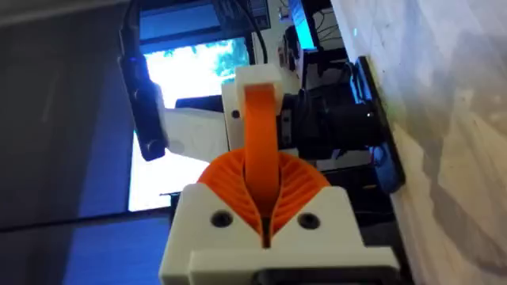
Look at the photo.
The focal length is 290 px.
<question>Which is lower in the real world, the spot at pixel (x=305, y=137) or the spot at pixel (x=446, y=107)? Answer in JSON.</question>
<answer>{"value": "spot at pixel (x=446, y=107)"}</answer>
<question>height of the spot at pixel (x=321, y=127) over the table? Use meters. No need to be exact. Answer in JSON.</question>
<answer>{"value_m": 0.09}</answer>
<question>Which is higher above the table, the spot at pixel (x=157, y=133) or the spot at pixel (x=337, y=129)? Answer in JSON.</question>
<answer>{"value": "spot at pixel (x=157, y=133)"}</answer>
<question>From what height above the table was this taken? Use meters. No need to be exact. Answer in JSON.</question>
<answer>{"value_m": 0.15}</answer>
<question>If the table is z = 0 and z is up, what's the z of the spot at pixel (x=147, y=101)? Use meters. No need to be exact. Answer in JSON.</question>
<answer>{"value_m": 0.28}</answer>
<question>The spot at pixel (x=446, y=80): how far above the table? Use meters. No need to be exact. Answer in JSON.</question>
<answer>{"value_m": 0.00}</answer>
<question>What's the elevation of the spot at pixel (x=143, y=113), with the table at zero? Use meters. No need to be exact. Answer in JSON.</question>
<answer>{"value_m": 0.28}</answer>
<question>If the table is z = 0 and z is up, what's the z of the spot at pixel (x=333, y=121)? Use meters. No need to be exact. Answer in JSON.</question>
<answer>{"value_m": 0.07}</answer>
